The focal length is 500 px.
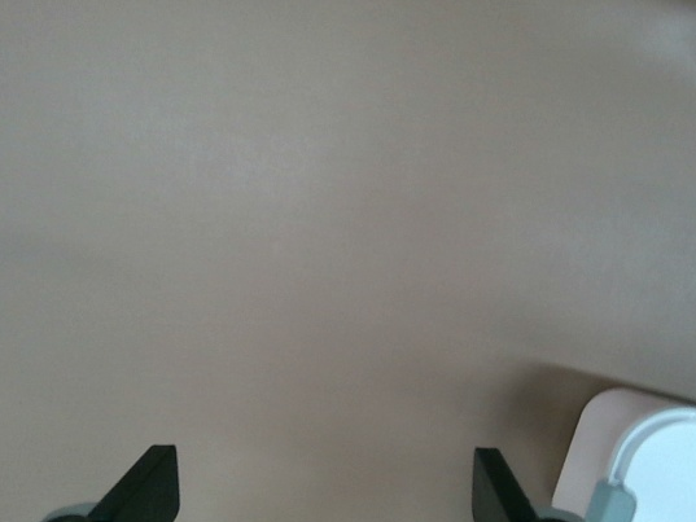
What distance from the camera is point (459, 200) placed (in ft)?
1.935

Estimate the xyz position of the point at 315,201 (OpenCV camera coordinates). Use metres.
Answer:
(-0.038, -0.070, 0.597)

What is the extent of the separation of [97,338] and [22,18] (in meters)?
0.382

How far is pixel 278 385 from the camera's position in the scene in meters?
0.615

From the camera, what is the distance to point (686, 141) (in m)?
0.574

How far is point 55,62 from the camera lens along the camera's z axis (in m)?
0.599

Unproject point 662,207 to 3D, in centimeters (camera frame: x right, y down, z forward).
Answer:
(36.8, -6.2, 58.0)

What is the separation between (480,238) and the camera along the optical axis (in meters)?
0.592

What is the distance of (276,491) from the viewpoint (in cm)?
62.5

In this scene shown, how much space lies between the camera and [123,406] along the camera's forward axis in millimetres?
625

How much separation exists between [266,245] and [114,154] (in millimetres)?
209

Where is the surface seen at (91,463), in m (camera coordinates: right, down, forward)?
(-0.329, 0.259, 0.633)

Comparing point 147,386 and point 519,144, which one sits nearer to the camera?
point 519,144

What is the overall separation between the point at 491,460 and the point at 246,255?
0.501 m

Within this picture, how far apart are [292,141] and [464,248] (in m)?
0.237

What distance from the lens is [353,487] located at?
2.034 ft

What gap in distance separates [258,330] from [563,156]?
414 mm

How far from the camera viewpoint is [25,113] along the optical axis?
60.4cm

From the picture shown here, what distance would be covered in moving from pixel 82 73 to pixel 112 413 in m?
0.413
